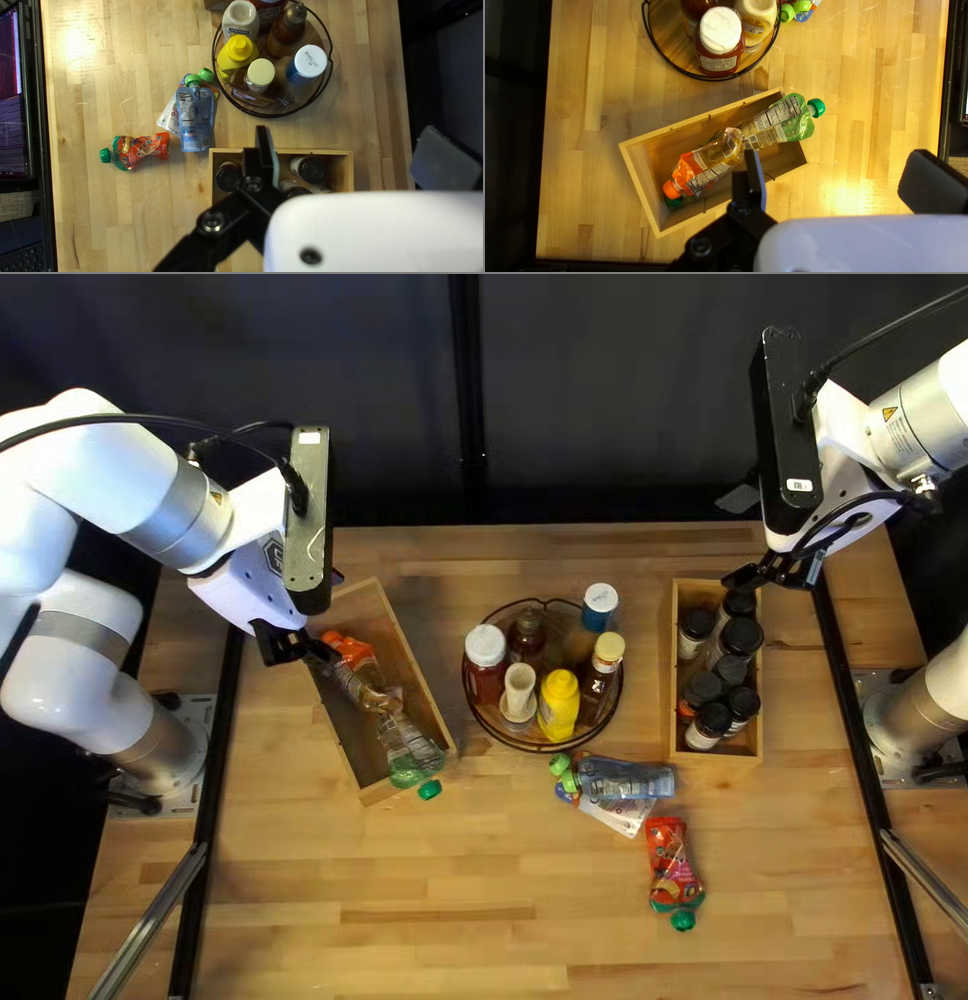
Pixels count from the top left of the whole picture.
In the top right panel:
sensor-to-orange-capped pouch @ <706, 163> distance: 427 millimetres
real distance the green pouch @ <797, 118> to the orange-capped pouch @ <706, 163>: 167 millimetres
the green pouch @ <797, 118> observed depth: 436 millimetres
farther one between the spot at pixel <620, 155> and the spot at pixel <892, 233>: the spot at pixel <620, 155>
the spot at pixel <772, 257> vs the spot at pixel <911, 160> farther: the spot at pixel <911, 160>
